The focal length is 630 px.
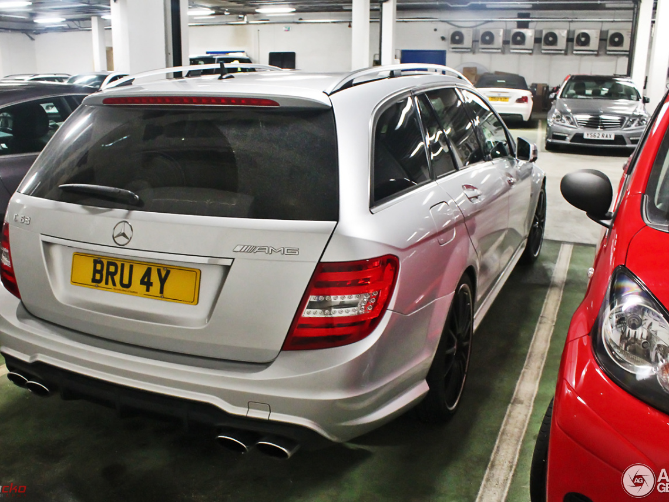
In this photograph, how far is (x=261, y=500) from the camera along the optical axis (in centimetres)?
208

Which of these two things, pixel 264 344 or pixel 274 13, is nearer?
pixel 264 344

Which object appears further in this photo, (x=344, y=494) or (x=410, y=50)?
(x=410, y=50)

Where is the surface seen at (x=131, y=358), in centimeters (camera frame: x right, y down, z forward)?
(-61, 32, 187)

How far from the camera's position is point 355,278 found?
174cm

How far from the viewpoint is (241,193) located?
1819mm

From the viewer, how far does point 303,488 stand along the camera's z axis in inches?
84.5

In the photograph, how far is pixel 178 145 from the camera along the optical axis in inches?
77.4

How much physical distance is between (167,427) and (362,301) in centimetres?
119

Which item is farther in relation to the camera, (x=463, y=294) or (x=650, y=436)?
(x=463, y=294)

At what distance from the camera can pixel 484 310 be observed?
2.94 meters

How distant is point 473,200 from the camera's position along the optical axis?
2637 mm

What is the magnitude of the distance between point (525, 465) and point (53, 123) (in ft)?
10.3

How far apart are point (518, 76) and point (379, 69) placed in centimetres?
1647

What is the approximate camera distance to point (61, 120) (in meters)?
3.73

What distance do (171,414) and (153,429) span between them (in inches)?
29.8

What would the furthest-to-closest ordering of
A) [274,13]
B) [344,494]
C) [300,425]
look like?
1. [274,13]
2. [344,494]
3. [300,425]

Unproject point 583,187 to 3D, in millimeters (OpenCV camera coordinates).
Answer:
(939, -240, 2364)

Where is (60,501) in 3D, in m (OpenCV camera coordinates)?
(-0.90, 0.82, 2.06)

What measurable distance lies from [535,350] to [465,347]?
0.85m

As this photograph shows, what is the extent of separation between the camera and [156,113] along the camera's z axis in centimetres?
205

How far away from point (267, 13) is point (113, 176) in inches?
987

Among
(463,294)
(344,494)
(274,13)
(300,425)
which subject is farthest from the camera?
(274,13)
